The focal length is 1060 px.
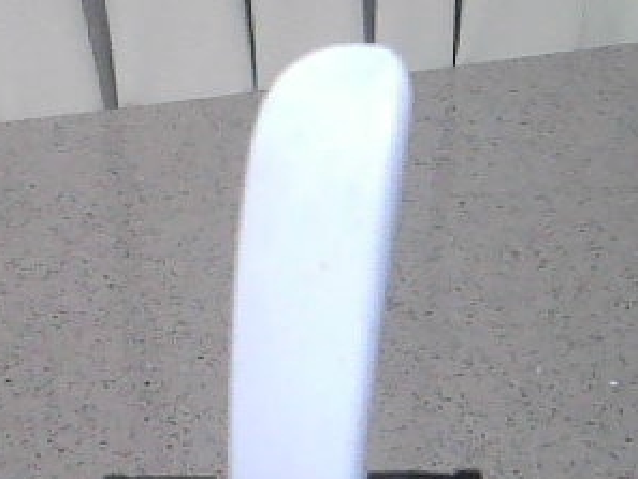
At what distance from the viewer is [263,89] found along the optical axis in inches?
28.71

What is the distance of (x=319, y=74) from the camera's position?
11.1cm

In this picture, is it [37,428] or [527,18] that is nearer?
[37,428]

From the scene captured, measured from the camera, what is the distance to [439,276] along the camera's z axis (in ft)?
1.86

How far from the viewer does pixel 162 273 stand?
572mm

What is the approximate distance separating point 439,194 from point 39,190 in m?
0.24

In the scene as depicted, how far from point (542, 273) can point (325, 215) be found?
0.48 meters

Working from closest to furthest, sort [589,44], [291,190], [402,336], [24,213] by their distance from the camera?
[291,190], [402,336], [24,213], [589,44]

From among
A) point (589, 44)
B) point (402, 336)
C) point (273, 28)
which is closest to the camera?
point (402, 336)

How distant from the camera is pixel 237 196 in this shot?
625 mm

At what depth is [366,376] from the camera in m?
0.11

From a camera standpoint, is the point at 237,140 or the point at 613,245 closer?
the point at 613,245

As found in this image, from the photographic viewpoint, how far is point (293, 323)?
0.11 metres

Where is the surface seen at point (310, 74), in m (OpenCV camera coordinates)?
(-0.001, -0.017, 0.111)

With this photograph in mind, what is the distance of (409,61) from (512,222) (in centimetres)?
18.4

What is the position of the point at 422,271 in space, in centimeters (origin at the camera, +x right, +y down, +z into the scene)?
(5.5, 1.7, 57.1)

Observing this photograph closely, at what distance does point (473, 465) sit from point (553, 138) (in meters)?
0.28

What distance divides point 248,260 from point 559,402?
0.41 m

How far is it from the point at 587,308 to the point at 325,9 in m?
0.28

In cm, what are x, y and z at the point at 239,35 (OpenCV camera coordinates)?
(-5.3, -13.5, 70.3)

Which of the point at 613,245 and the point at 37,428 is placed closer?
the point at 37,428

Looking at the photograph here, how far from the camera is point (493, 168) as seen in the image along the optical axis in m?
0.65

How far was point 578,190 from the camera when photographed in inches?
24.82
